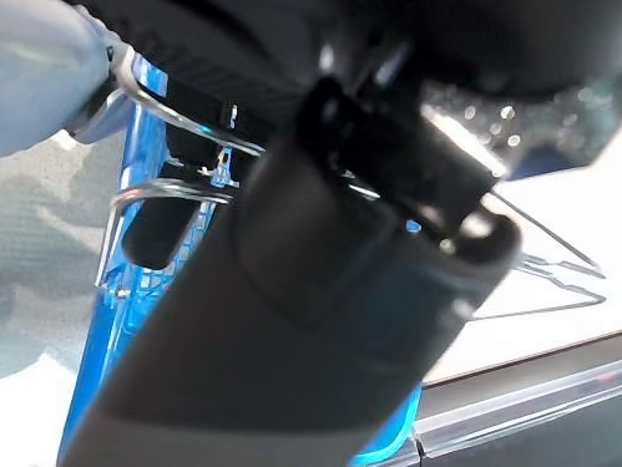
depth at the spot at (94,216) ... 17.5 in
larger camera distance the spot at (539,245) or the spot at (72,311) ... the spot at (539,245)
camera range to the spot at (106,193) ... 17.4 in
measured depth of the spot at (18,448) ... 18.1 in
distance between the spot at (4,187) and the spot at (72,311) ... 5.9 in
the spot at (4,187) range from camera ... 16.6 in
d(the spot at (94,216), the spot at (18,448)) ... 11.8 in
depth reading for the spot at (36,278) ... 17.3 in
